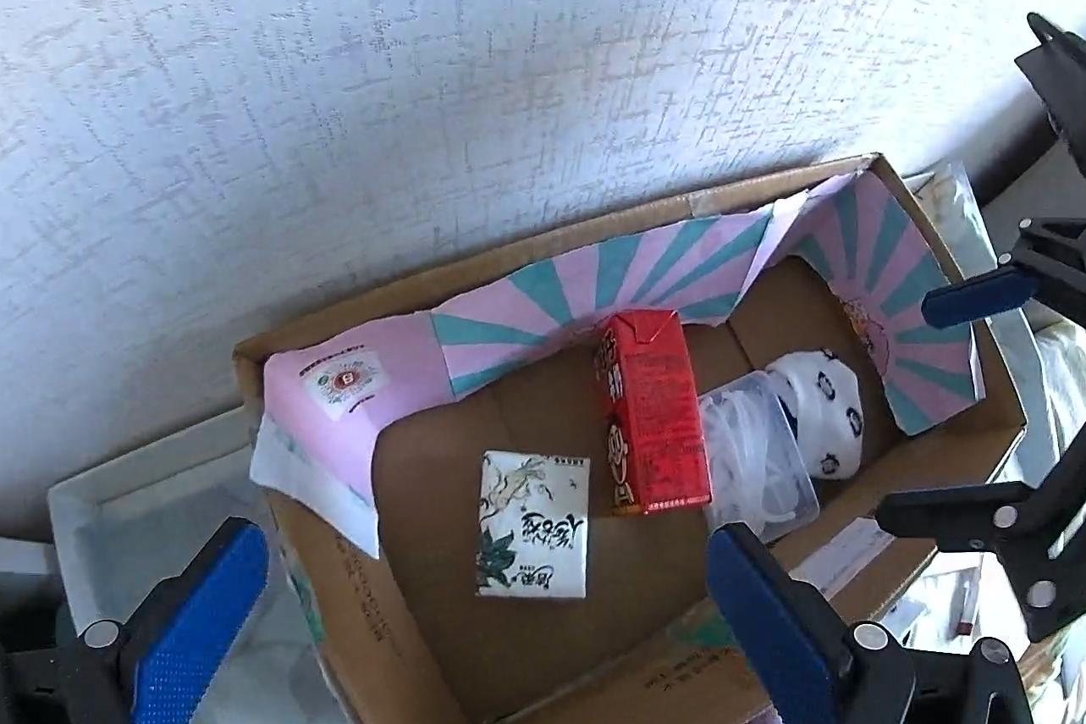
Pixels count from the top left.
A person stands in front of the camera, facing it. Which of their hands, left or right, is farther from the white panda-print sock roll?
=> Right.
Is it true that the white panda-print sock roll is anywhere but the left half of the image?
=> Yes.
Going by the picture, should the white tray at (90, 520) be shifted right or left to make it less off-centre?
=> Right.
